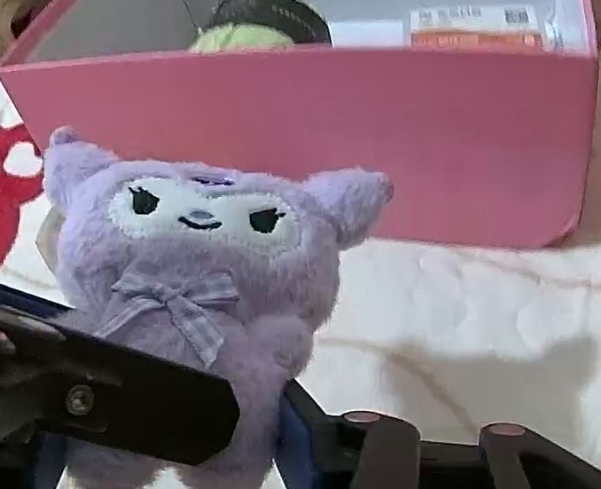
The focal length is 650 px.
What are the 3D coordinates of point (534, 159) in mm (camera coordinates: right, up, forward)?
(90, 32, 241)

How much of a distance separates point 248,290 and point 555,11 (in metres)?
0.326

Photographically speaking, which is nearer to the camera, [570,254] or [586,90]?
[586,90]

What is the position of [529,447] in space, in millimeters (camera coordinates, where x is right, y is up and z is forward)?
(35, -29, 93)

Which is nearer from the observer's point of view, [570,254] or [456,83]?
[456,83]

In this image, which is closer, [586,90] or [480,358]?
[586,90]

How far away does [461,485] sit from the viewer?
0.092 metres

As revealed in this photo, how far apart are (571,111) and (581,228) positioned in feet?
0.260

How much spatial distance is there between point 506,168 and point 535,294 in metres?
0.059

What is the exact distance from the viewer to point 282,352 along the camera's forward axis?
12.0 cm

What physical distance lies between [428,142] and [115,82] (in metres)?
0.129

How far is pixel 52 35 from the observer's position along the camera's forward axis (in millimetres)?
328

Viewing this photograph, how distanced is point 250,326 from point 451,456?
0.045 metres

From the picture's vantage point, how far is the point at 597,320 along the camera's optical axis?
0.255 metres

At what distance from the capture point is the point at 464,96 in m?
0.228

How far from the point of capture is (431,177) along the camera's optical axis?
0.266 metres

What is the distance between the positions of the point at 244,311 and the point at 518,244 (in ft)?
0.641

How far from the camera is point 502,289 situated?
11.01 inches

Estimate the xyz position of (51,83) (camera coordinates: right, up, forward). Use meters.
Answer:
(-0.108, 0.072, 0.275)

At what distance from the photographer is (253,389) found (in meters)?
0.115

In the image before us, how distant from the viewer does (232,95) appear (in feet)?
0.850
